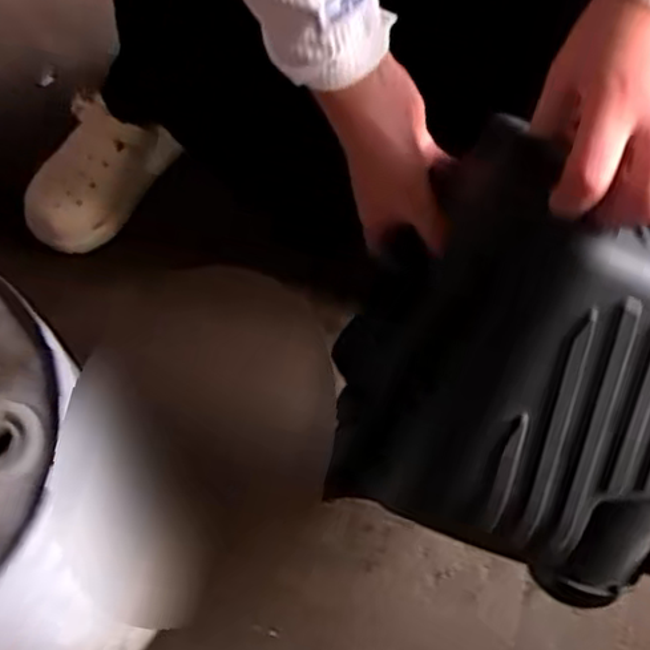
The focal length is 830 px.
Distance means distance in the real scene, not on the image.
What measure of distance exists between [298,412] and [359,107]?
0.45 meters

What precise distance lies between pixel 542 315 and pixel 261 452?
18.17 inches

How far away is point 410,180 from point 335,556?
16.66 inches

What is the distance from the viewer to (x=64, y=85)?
1.07 metres

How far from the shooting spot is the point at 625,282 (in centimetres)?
42.1

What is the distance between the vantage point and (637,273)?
0.42 m

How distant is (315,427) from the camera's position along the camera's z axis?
2.799ft

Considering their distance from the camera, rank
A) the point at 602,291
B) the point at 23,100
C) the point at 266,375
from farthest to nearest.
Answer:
the point at 23,100, the point at 266,375, the point at 602,291

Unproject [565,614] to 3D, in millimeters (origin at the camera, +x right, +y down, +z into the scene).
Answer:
(223, 269, 739)

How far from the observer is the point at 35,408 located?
19.23 inches

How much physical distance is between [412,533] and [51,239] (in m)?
0.49

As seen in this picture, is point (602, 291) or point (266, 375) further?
point (266, 375)

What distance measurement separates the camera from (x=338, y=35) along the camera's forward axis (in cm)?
44.6

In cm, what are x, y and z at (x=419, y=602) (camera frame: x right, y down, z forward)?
(8.7, 25.8, 74.9)

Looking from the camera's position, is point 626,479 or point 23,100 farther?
point 23,100

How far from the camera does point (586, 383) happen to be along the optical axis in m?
0.44

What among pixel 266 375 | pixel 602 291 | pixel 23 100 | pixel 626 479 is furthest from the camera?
pixel 23 100

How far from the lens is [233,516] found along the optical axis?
0.82 m

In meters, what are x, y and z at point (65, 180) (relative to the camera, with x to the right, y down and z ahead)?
(-0.267, -0.148, 0.903)

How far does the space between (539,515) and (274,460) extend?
40.9 centimetres

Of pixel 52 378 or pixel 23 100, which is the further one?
pixel 23 100

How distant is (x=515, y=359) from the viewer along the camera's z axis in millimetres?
450

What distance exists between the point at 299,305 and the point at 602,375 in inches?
19.65
